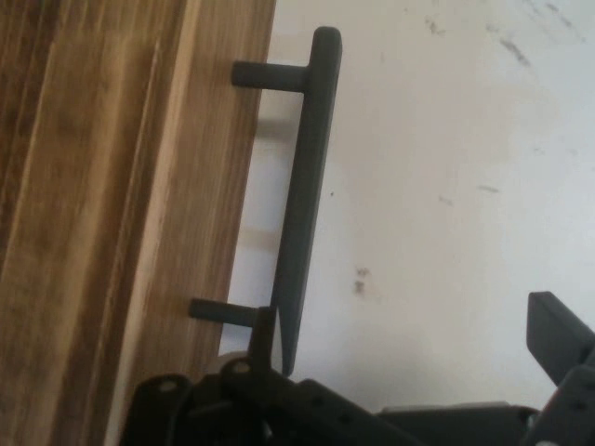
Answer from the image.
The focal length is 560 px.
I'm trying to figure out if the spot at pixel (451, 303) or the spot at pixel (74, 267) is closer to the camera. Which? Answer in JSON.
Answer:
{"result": "spot at pixel (74, 267)"}
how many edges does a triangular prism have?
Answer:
Nine edges
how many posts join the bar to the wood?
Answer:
Two posts
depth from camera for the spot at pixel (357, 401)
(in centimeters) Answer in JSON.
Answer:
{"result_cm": 32.7}
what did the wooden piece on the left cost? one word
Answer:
Unknown
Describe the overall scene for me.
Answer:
A brown wooden panel with a raised edge runs down the left side, and a dark bar handle is mounted on it. Behind it is a pale, scuffed surface with a few dark marks. Black gripper parts reach in from the bottom and right, with one finger close to the lower end of the handle.
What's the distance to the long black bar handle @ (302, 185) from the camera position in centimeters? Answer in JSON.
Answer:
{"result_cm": 28.4}
